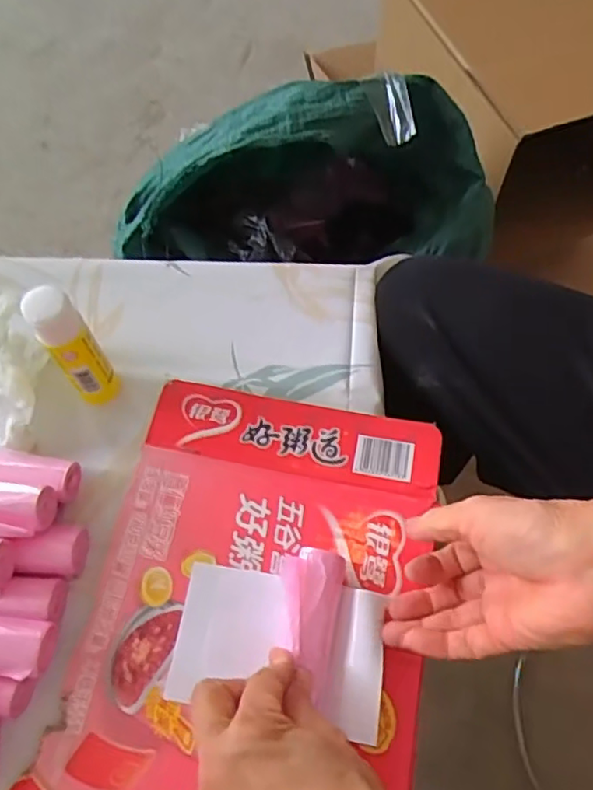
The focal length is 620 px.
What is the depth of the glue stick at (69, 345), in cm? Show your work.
Edges: (33, 288), (109, 401)
Actual size ≈ 8.8 cm
Size in pixels = √((109 - 33)² + (401 - 288)²) = 136 px
Depth = focal length × actual size / size in pixels = 620 × 8.8 / 136 = 40.1 cm
